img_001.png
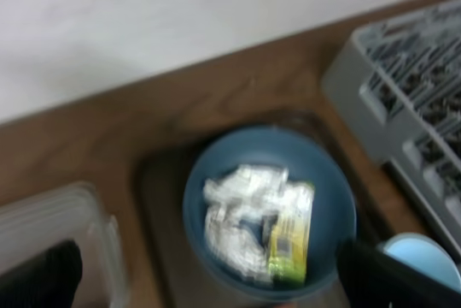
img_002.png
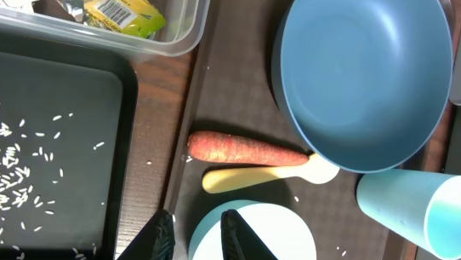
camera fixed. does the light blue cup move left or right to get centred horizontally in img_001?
left

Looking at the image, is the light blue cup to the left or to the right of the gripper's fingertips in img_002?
right

